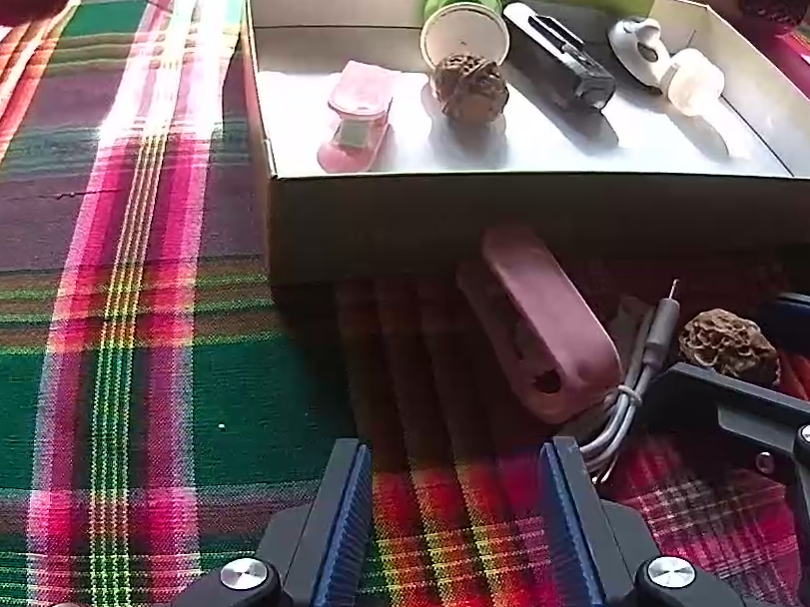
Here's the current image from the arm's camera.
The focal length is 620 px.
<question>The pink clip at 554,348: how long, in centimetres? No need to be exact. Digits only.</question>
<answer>5</answer>
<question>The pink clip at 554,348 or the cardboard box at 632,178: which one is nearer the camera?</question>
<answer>pink clip</answer>
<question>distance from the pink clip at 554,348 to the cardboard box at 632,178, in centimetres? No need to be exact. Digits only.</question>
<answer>6</answer>
